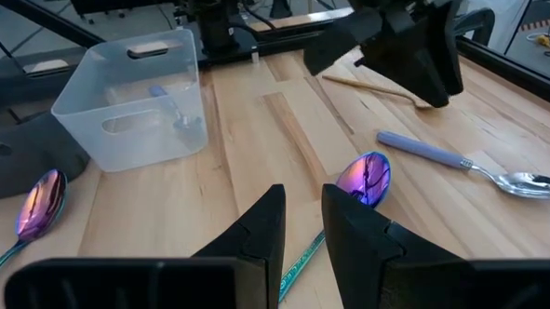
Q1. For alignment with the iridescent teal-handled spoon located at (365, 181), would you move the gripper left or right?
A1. right

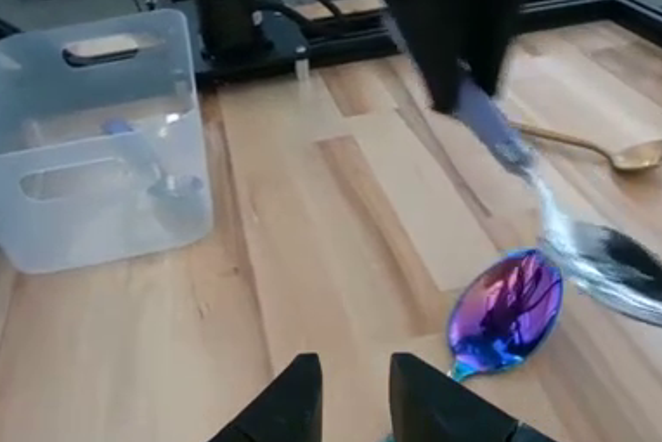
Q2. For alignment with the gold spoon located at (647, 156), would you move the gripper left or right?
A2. right

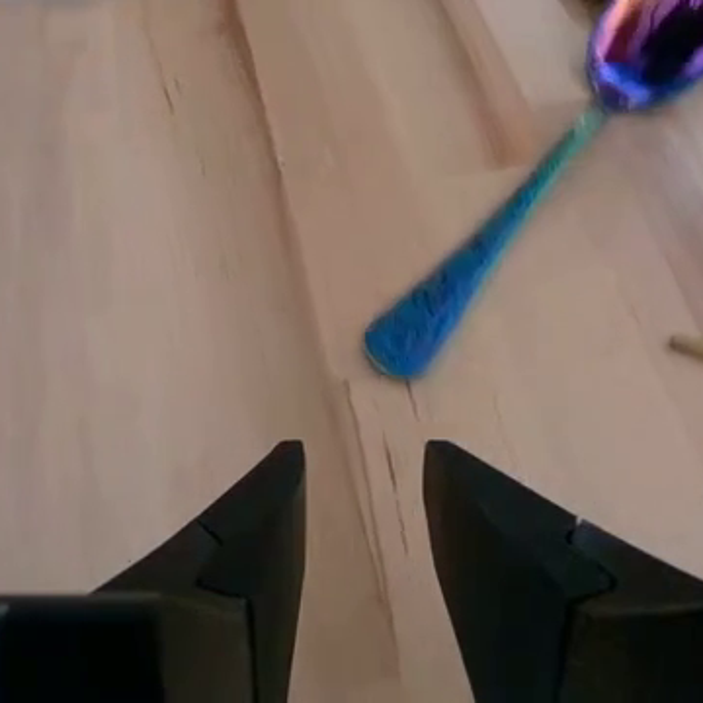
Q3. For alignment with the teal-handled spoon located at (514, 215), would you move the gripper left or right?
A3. right

